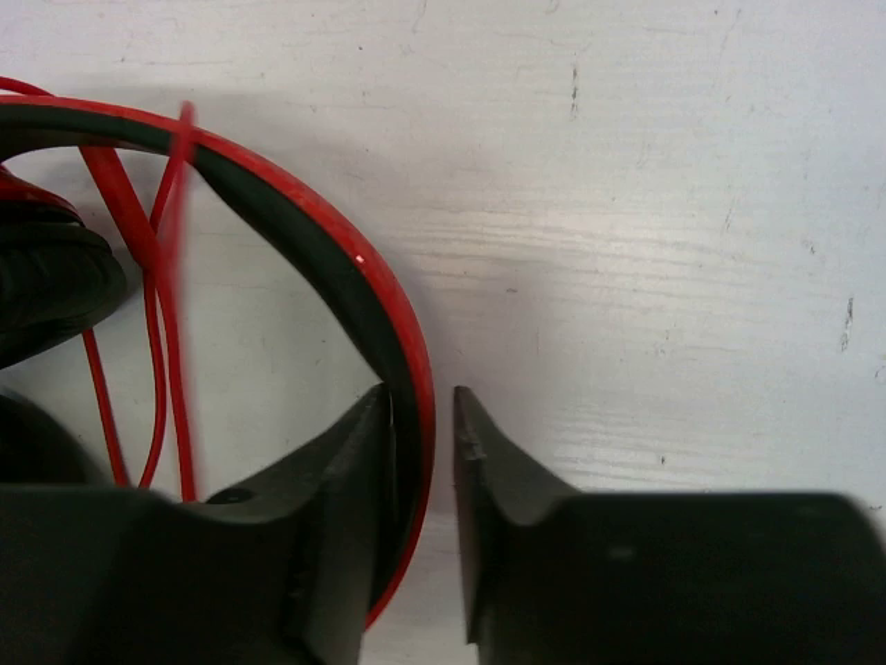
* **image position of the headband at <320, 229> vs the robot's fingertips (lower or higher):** higher
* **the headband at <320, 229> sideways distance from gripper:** left 0.029m
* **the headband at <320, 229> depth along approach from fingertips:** 0.039m
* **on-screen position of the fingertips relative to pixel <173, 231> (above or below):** below
